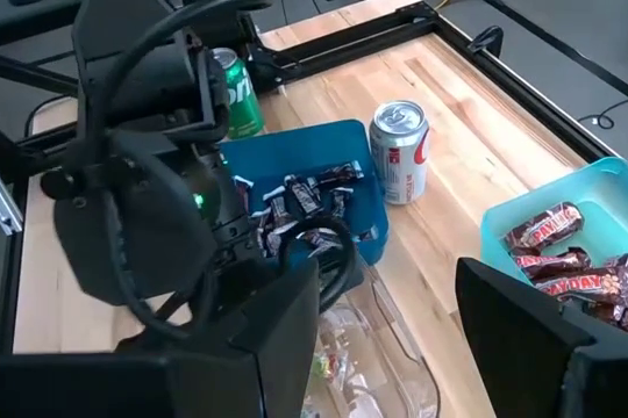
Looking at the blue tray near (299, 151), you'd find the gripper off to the right in this shot.
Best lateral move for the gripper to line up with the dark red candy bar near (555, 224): right.
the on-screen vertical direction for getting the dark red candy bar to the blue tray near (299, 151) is up
